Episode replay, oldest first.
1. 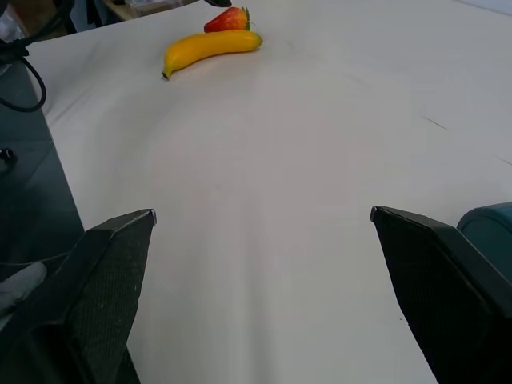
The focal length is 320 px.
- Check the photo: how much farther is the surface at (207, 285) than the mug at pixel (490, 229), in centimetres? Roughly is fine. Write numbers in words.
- Four centimetres
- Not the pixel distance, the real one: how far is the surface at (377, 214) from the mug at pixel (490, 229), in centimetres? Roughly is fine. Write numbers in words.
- Fifteen centimetres
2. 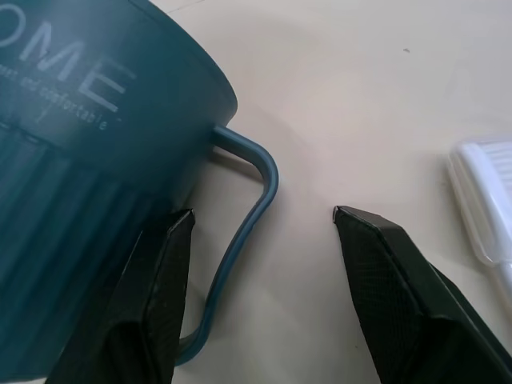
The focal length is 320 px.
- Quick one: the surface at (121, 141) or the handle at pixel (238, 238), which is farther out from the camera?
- The handle at pixel (238, 238)
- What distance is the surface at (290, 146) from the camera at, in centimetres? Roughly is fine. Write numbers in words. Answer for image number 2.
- Twelve centimetres
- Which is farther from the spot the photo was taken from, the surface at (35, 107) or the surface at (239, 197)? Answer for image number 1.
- The surface at (35, 107)
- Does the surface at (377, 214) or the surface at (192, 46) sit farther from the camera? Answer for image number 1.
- The surface at (192, 46)
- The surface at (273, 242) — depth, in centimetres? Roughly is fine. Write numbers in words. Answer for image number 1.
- Twenty-six centimetres
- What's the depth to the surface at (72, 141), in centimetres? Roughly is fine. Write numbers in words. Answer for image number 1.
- Thirty-eight centimetres
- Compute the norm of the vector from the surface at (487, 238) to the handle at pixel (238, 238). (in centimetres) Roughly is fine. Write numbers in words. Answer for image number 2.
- Seven centimetres
